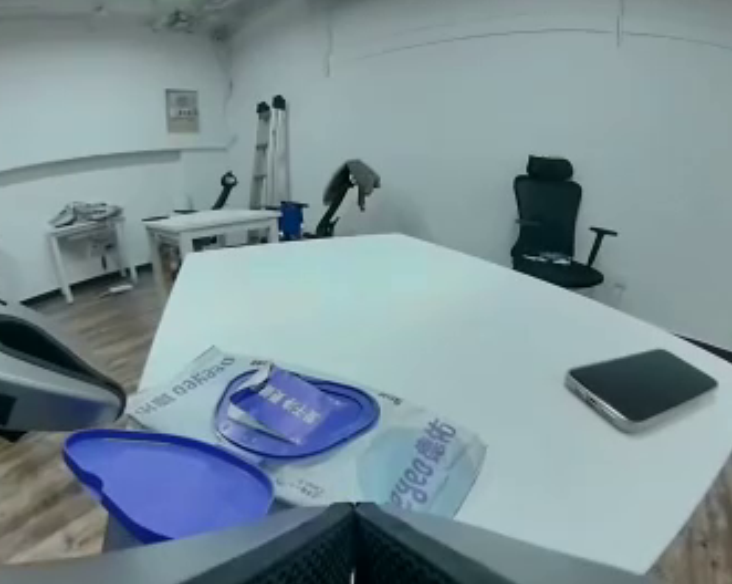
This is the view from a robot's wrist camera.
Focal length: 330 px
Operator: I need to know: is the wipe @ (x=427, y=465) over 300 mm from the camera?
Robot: no
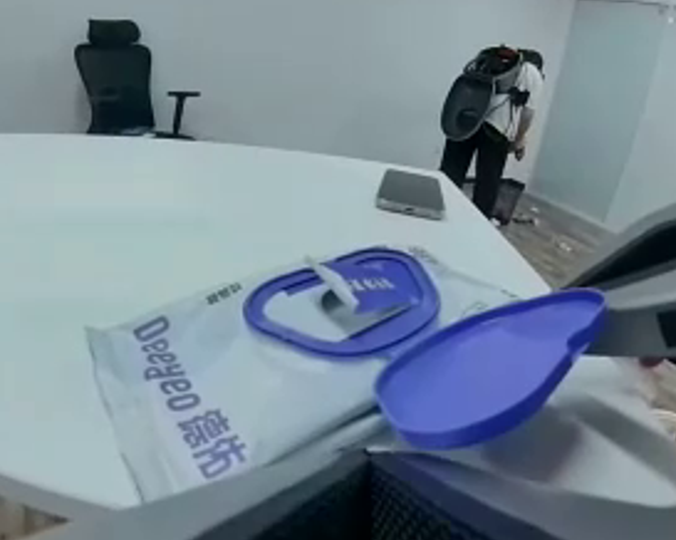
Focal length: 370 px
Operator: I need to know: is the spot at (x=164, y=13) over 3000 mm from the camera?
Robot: no
